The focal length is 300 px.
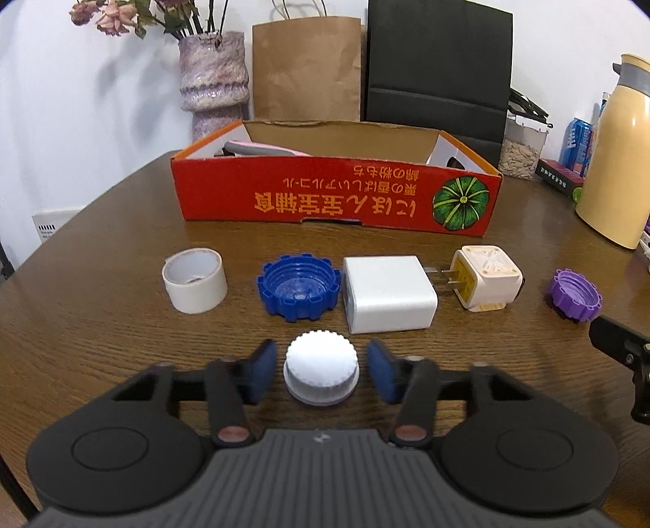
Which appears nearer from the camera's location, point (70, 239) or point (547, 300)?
point (547, 300)

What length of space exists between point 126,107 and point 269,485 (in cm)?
81.5

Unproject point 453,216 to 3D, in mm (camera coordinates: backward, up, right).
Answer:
(-273, 53, 127)

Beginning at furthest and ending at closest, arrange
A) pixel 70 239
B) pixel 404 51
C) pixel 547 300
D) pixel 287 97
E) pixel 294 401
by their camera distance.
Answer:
pixel 287 97 → pixel 404 51 → pixel 70 239 → pixel 547 300 → pixel 294 401

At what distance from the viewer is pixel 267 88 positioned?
0.48 meters

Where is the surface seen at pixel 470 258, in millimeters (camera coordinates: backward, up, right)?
(-196, 9, 103)

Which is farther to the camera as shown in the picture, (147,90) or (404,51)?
(147,90)

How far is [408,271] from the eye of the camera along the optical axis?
0.616 feet

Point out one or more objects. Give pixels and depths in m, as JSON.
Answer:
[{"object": "box", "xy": [332, 191], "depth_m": 0.269}, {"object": "white cap", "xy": [321, 376], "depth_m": 0.139}]

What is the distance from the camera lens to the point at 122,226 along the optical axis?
11.72 inches

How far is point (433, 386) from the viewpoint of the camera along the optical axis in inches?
3.21

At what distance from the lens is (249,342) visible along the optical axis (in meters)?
0.18

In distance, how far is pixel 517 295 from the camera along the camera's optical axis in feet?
0.66

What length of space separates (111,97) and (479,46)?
810 mm

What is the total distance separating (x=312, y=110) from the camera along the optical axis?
484 mm

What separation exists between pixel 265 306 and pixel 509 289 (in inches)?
6.69

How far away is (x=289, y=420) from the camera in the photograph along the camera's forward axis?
137 millimetres

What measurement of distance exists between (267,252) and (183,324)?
98mm
